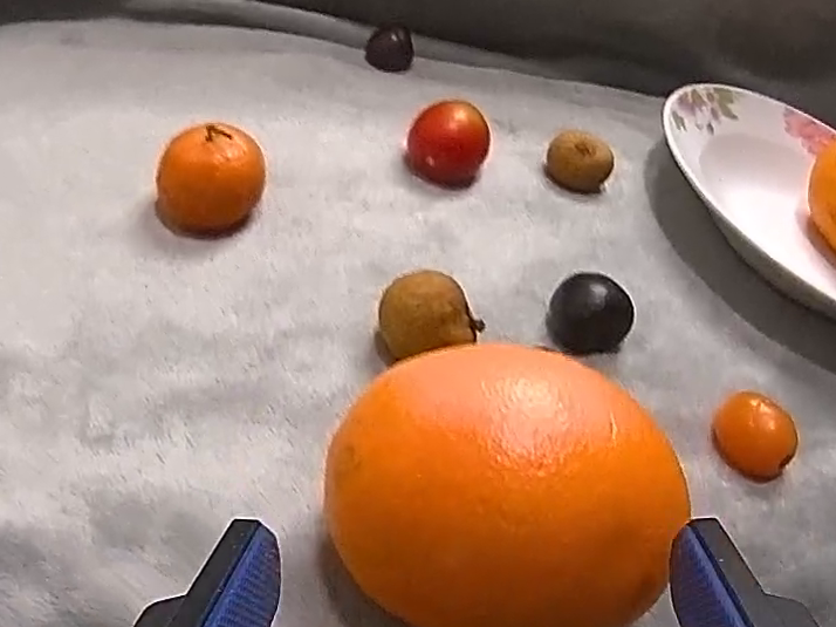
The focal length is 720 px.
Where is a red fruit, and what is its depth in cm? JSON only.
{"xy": [449, 141], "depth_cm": 26.4}
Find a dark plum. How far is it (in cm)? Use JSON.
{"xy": [589, 313], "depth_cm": 22.4}
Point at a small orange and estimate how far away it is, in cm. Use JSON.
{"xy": [753, 431], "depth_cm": 20.8}
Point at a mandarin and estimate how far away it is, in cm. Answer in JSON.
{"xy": [209, 178], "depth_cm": 21.2}
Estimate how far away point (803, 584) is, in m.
0.186
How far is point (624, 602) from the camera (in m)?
0.132
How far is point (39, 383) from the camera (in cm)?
16.8
